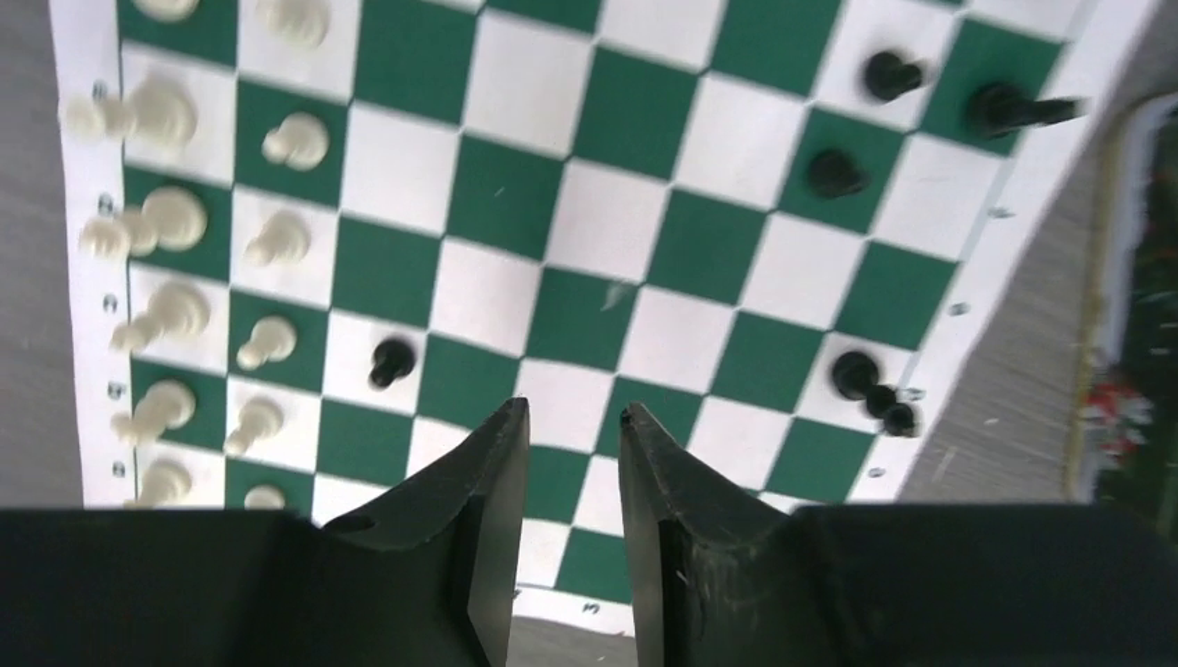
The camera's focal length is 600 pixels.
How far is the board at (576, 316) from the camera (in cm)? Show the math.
Physical size ≈ 34.6 cm
Edges: (72, 316), (989, 316)
Size in pixels = 989 − 72 = 917 px
Depth = focal length × physical size / size in pixels = 600 × 34.6 / 917 = 22.6 cm
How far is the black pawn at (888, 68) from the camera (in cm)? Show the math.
Physical size ≈ 1.5 cm
Edges: (881, 53), (902, 95)
Size in pixels = √((902 − 881)² + (95 − 53)²) = 47 px
Depth = focal length × physical size / size in pixels = 600 × 1.5 / 47 = 19.1 cm
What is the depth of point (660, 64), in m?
0.193
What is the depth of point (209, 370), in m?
0.232
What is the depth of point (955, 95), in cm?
19.6
